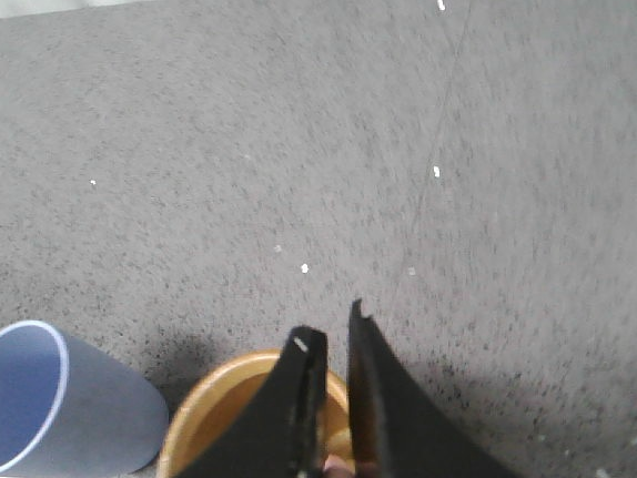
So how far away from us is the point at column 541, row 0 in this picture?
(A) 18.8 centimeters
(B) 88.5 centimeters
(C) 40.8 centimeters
C
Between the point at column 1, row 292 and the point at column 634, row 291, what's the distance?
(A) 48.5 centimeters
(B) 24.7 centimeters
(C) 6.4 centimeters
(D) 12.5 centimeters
A
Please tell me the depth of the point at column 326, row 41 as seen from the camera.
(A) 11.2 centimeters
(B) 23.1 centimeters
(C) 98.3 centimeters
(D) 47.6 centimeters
D
